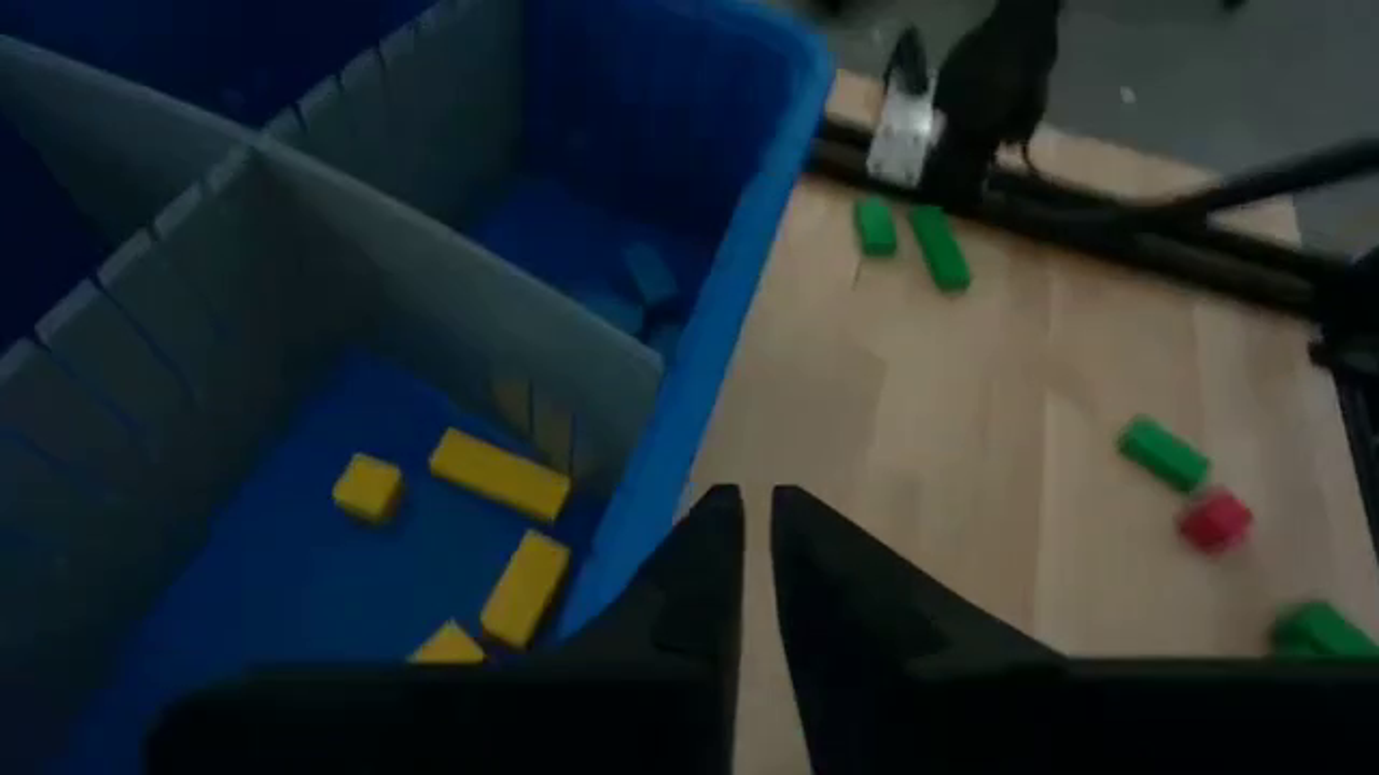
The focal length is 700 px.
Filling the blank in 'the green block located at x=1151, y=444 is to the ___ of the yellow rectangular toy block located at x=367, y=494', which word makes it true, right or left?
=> right
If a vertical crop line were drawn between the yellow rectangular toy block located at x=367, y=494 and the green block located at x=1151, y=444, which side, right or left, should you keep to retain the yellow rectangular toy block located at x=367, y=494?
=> left
